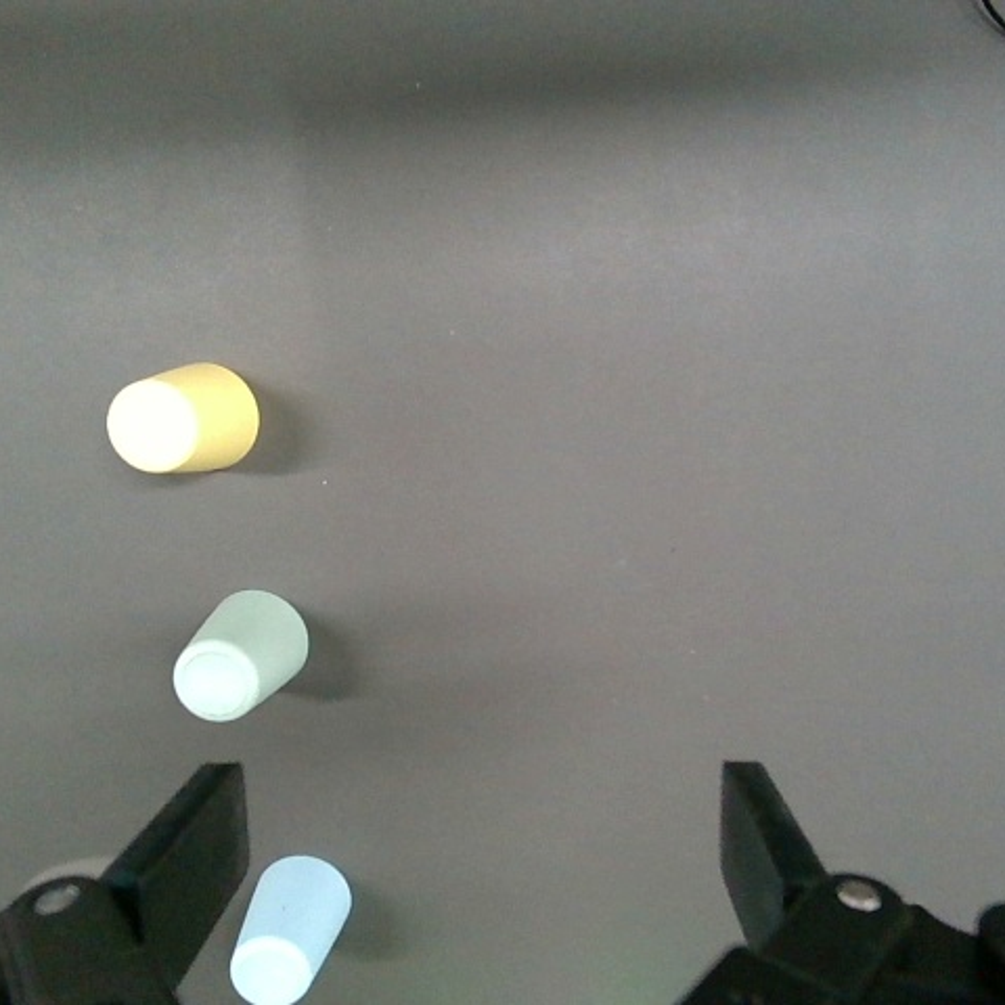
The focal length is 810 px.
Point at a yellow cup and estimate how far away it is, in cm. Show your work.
Position in the image: (191, 417)
Opposite edges: (111, 444), (253, 402)
Size in the image = sqrt((253 - 111)^2 + (444 - 402)^2) = 148 px
Real size: about 9.9 cm
Depth = focal length * real size / size in the image = 810 * 9.9 / 148 = 54.2 cm
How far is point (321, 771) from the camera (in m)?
0.625
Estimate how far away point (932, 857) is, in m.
0.636
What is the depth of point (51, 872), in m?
0.640
